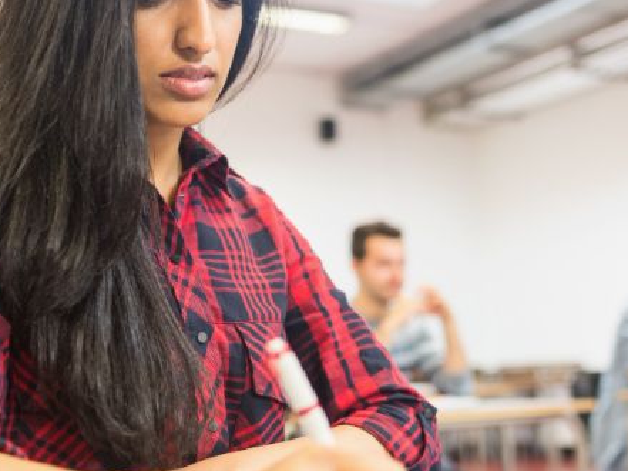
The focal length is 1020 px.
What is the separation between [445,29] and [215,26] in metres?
6.40

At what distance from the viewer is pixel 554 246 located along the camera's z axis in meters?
8.80

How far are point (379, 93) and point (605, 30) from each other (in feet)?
6.95

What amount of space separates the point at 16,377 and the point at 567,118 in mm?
8212

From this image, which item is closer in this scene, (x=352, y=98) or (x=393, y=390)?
(x=393, y=390)

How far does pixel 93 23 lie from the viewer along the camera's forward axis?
0.94m

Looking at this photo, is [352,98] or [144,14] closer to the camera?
[144,14]

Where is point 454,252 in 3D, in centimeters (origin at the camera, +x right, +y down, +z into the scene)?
(129, 16, 933)

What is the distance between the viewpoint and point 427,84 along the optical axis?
804 cm

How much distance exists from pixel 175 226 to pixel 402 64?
6.77 m

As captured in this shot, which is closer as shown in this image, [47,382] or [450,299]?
[47,382]

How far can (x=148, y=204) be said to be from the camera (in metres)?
1.03

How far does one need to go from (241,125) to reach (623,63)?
9.78 feet

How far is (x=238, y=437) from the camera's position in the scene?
42.0 inches

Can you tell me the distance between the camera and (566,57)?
7.34 metres

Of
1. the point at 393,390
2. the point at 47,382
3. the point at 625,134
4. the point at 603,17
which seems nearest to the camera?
the point at 47,382

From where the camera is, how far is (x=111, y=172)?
3.07 ft

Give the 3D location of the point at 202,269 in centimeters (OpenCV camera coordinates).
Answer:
(-12, 4, 107)

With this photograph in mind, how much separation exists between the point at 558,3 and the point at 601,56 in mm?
1249

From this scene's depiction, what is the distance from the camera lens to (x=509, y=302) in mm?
9265

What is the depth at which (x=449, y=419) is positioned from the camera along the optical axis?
332 cm

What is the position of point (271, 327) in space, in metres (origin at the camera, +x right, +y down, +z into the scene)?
(-0.05, 0.10, 1.11)

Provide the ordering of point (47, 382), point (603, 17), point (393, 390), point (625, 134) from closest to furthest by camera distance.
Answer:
point (47, 382), point (393, 390), point (603, 17), point (625, 134)
